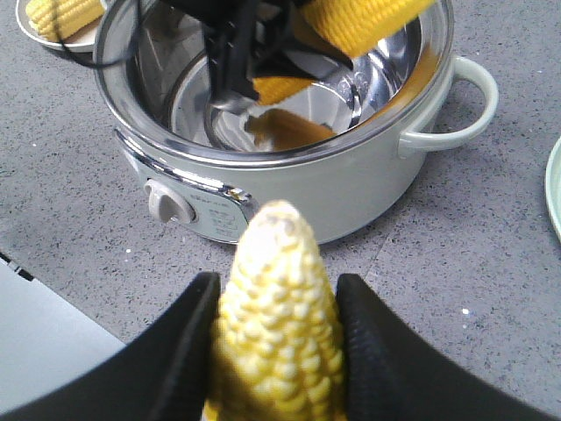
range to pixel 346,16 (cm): 26.6
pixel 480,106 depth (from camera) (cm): 39.4
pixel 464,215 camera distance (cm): 34.8
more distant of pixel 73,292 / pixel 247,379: pixel 73,292
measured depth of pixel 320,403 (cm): 9.2
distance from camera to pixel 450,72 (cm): 26.4
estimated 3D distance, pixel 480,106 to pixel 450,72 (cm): 15.2
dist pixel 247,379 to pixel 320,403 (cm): 1.6
